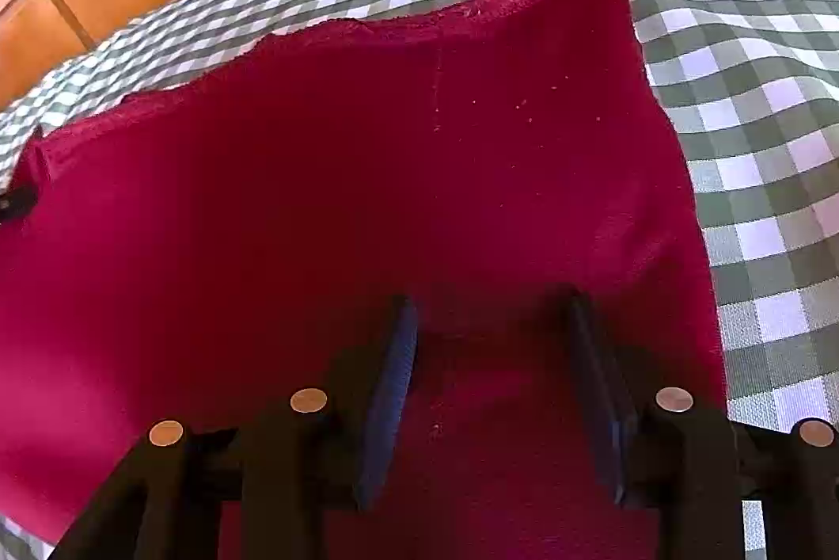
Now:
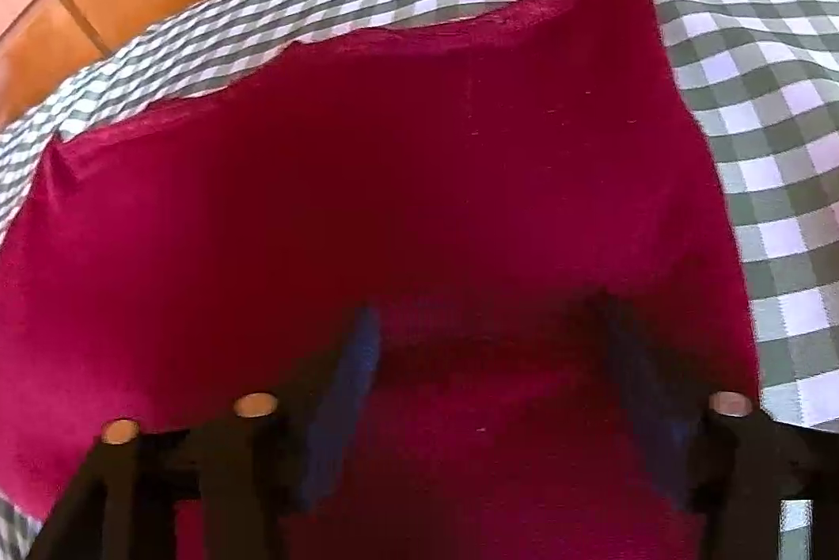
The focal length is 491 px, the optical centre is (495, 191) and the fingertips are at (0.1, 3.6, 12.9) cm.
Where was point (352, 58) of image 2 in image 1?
[321, 50]
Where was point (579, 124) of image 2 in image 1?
[547, 115]
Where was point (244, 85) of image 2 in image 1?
[215, 79]
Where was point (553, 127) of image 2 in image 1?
[519, 118]
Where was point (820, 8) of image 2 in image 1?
[805, 6]
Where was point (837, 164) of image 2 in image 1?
[820, 163]
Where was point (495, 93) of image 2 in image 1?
[461, 83]
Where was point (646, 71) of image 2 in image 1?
[618, 64]
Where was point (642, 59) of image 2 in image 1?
[614, 52]
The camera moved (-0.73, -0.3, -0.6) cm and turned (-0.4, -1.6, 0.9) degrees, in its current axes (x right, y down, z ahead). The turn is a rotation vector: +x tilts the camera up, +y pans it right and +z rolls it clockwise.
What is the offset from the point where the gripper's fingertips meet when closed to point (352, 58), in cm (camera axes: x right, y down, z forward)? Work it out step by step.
Same point in image 1: (321, 50)
Lens distortion: too large to triangulate
Depth ≈ 20.2 cm
Right of the camera ≈ -6.3 cm
Down from the camera ≈ -5.8 cm
Offset = (right, down, depth) − fingertips = (-6.3, -5.8, 20.2) − (0.1, 3.6, 12.9) = (-6.4, -9.4, 7.3) cm
If I closed now, would that point be between the fingertips? no
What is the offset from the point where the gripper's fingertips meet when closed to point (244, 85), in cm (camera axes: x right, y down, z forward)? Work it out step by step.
Same point in image 1: (215, 79)
Lens distortion: too large to triangulate
Depth ≈ 22.7 cm
Right of the camera ≈ -13.1 cm
Down from the camera ≈ -5.5 cm
Offset = (right, down, depth) − fingertips = (-13.1, -5.5, 22.7) − (0.1, 3.6, 12.9) = (-13.2, -9.1, 9.8) cm
If I closed now, would that point be between the fingertips? no
